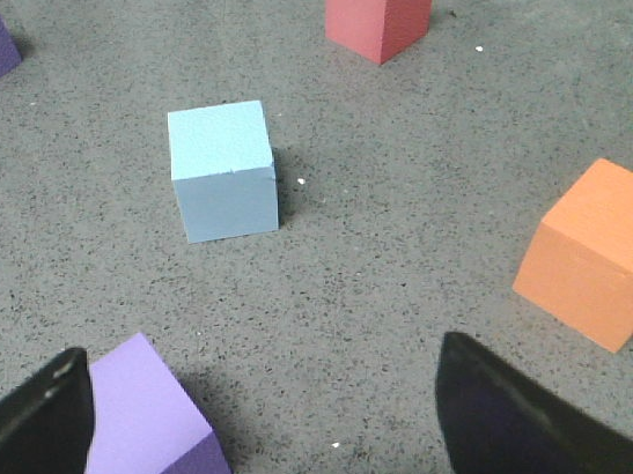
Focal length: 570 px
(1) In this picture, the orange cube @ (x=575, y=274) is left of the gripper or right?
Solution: right
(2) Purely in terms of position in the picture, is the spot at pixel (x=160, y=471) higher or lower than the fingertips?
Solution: lower
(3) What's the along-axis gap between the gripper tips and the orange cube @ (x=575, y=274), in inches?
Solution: 6.4 inches
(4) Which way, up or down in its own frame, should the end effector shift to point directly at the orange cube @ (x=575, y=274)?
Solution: down
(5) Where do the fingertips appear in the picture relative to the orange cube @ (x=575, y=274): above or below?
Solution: below
